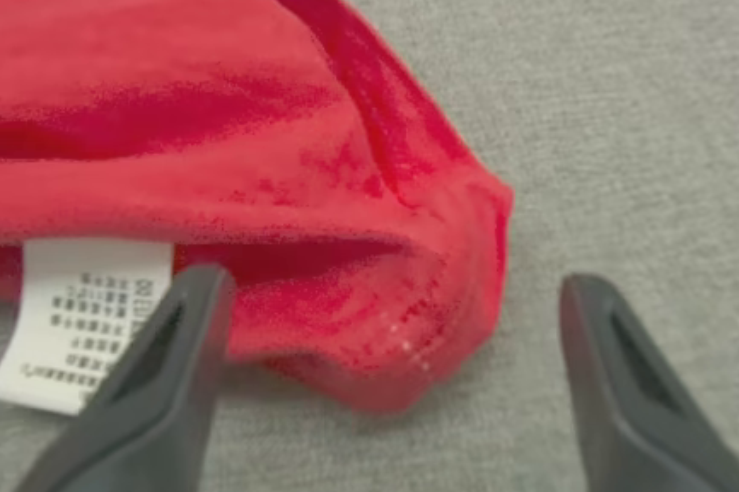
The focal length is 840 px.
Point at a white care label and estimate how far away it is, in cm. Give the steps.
Position in the image: (75, 322)
Edge pixels: (59, 414), (103, 239)
Size in the image = √((103 - 59)² + (414 - 239)²) = 180 px
Real size ≈ 2.8 cm
Depth = focal length · real size / size in the image = 840 · 2.8 / 180 = 13.1 cm
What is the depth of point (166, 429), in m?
0.08
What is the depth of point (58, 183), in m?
0.13
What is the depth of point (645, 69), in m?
0.19
